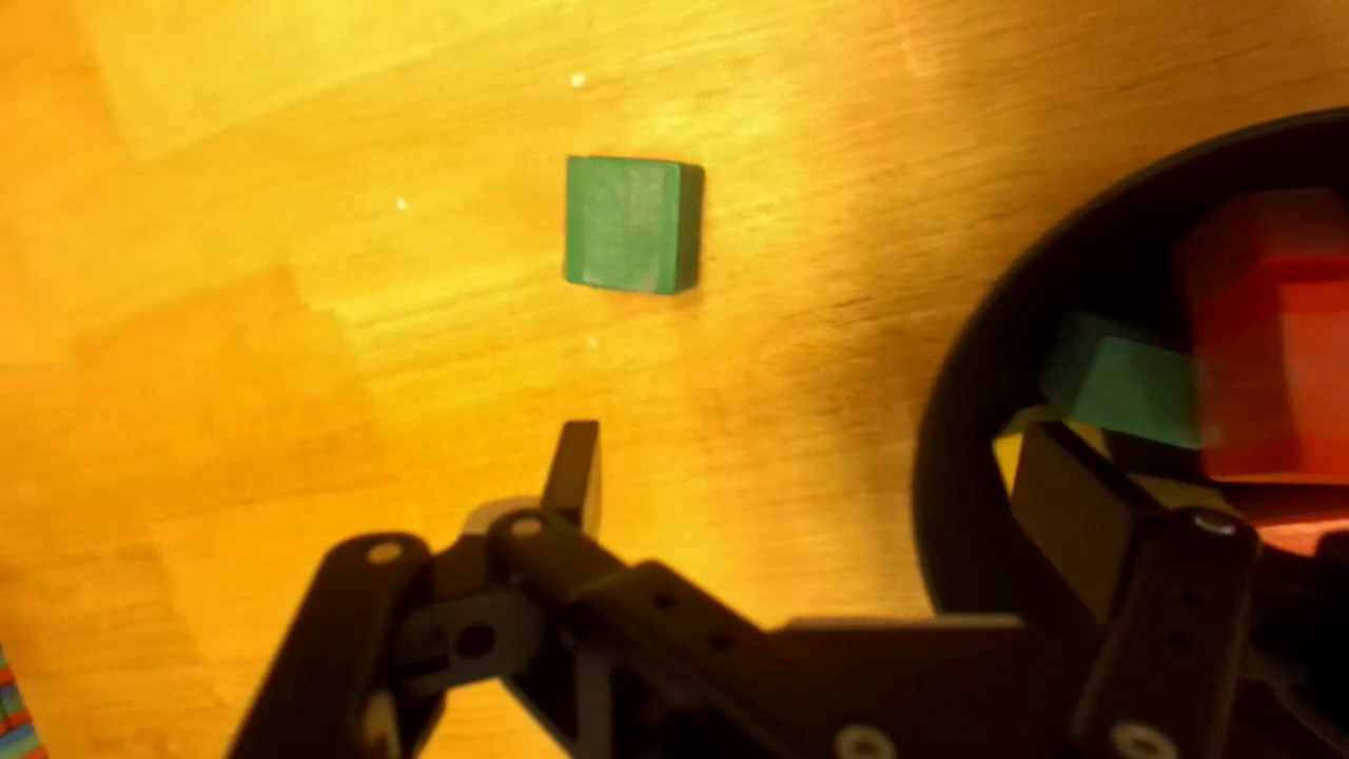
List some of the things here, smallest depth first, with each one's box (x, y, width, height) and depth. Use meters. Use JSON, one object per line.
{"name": "red block", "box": [1193, 278, 156, 206], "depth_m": 0.160}
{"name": "red block", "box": [1175, 189, 174, 122], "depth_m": 0.179}
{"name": "green cube", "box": [1040, 312, 159, 137], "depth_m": 0.196}
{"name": "black bowl", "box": [913, 109, 436, 516], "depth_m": 0.212}
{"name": "green cube", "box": [565, 156, 138, 138], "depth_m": 0.236}

